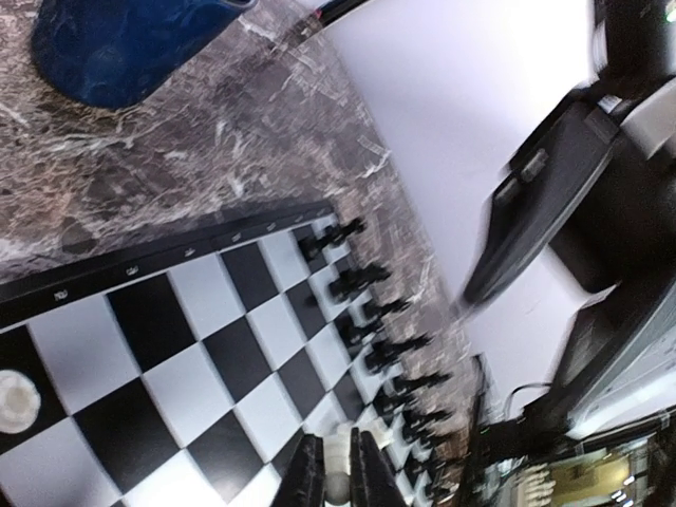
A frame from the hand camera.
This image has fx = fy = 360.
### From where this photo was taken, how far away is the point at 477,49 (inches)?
20.6 in

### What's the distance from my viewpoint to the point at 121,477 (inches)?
3.5 in

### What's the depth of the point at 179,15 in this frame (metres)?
0.108 m

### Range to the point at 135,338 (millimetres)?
116 mm

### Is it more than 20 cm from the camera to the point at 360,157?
yes

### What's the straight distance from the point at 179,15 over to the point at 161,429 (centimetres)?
15.3 cm

